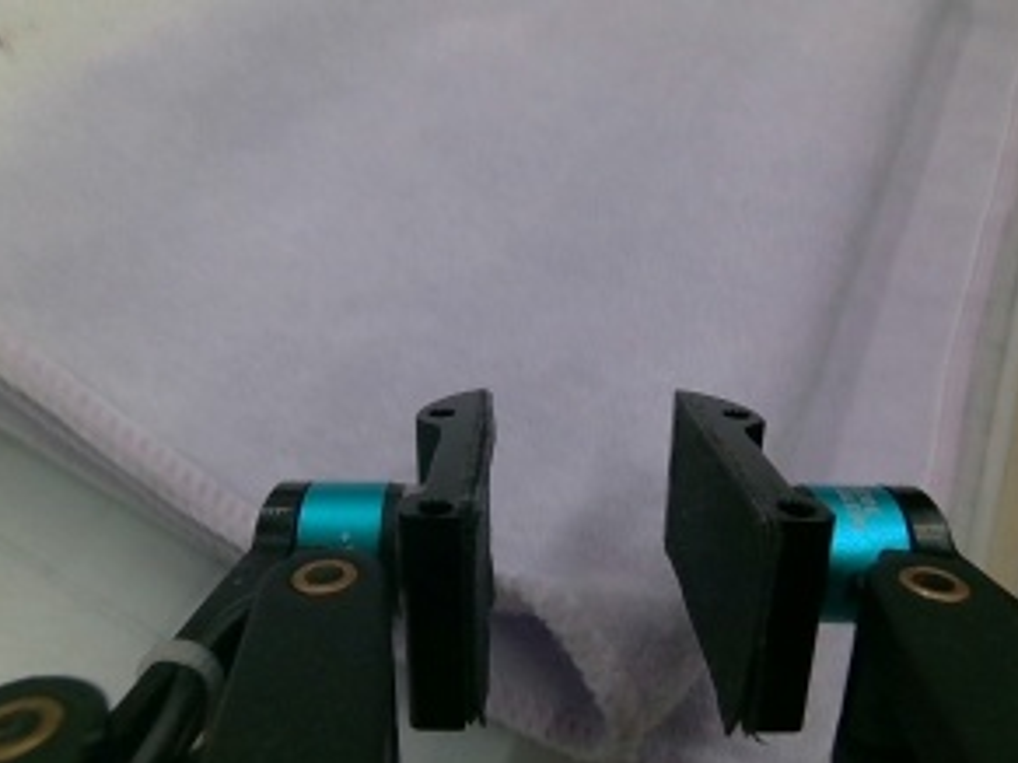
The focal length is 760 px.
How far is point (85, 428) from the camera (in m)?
0.121
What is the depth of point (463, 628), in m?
0.077
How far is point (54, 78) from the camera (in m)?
0.183
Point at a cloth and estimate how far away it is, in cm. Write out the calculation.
Location: (341, 208)
Endpoints: (58, 77), (982, 443)
Apparent span = sqrt((982 - 58)^2 + (443 - 77)^2) = 994 px
Real span ≈ 22.6 cm
Distance from the camera = focal length * real span / apparent span = 760 * 22.6 / 994 = 17.3 cm
